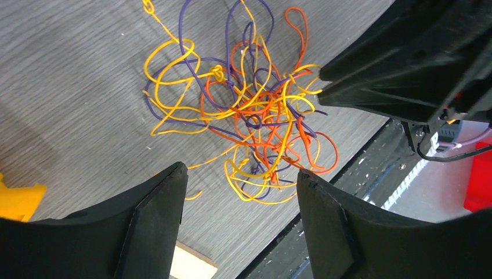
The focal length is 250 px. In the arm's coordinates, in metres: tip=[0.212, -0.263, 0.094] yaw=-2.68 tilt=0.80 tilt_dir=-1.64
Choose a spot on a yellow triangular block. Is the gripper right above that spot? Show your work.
Yellow triangular block: at (19, 199)
Going straight down, the gripper lands at: (197, 143)
Gap right in the picture ~ -0.114 m
Gap up in the picture ~ -0.011 m
Picture right, in the arm's axes = (cos(yaw), sin(yaw)) = (cos(-2.68), sin(-2.68)) = (-0.895, -0.445)
Picture up, in the arm's axes = (-sin(yaw), cos(yaw)) = (0.445, -0.895)
Move = gap right * picture right + gap up * picture up = -0.114 * (-0.895, -0.445) + (-0.011) * (0.445, -0.895) = (0.097, 0.061) m
Target = tip + move = (0.212, -0.263) + (0.097, 0.061) = (0.309, -0.202) m
Length of the move = sqrt(0.097**2 + 0.061**2) = 0.115 m
Lined up (within 0.02 m)? 0.115 >= 0.02, so no
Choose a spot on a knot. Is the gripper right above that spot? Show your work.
Knot: at (216, 70)
Going straight down, the gripper lands at: (197, 143)
Gap right in the picture ~ 0.018 m
Gap up in the picture ~ 0.063 m
Picture right, in the arm's axes = (cos(yaw), sin(yaw)) = (cos(-2.68), sin(-2.68)) = (-0.895, -0.445)
Picture up, in the arm's axes = (-sin(yaw), cos(yaw)) = (0.445, -0.895)
Move = gap right * picture right + gap up * picture up = 0.018 * (-0.895, -0.445) + 0.063 * (0.445, -0.895) = (0.012, -0.064) m
Target = tip + move = (0.212, -0.263) + (0.012, -0.064) = (0.224, -0.327) m
Length of the move = sqrt(0.012**2 + (-0.064)**2) = 0.065 m
Lined up (within 0.02 m)? 0.065 >= 0.02, so no
